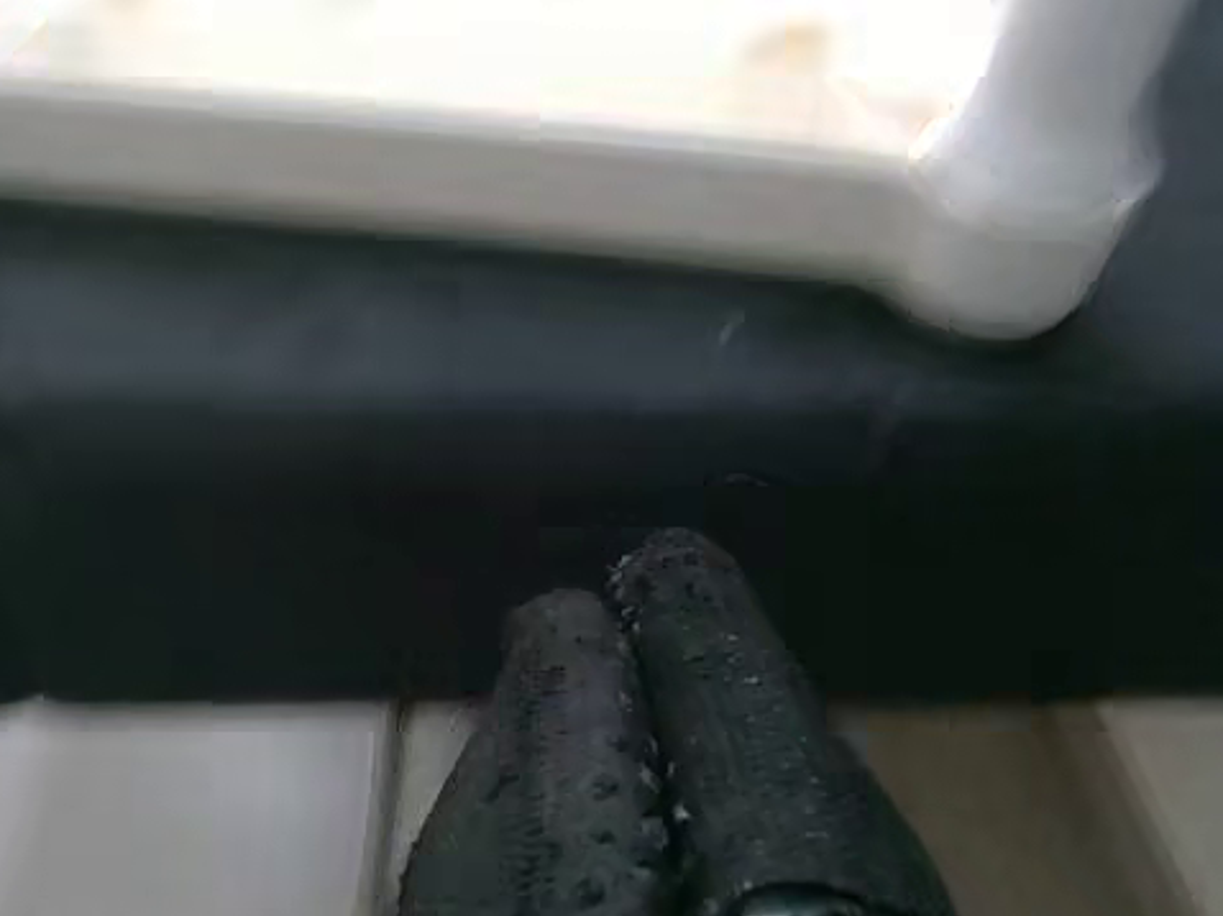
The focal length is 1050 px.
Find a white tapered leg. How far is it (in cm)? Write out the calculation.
Location: (1042, 167)
Edge pixels: (985, 69), (1151, 149)
Size in the image = sqrt((1151 - 985)^2 + (149 - 69)^2) = 184 px
Real size ≈ 4.7 cm
Distance = focal length * real size / size in the image = 1050 * 4.7 / 184 = 26.8 cm
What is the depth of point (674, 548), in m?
0.093
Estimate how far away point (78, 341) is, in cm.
27.3
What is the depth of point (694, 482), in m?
0.274
